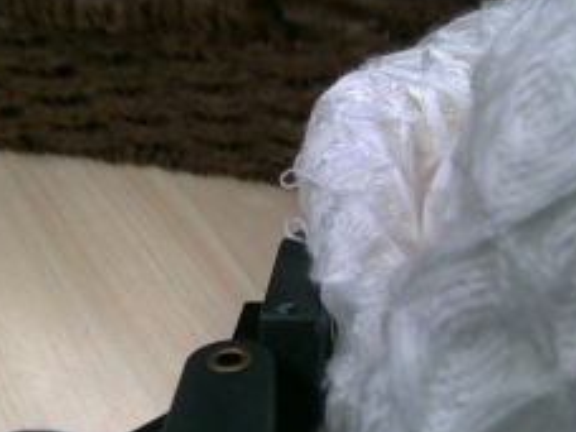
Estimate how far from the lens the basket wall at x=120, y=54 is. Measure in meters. 0.149 meters.
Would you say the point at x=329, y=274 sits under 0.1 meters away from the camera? yep
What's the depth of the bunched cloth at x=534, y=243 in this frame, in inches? Close to 2.1 inches.
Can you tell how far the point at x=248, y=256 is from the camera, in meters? Roughly 0.169 meters from the viewpoint.
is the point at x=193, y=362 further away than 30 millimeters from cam yep
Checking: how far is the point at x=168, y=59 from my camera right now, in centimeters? 14.5 centimeters from the camera.
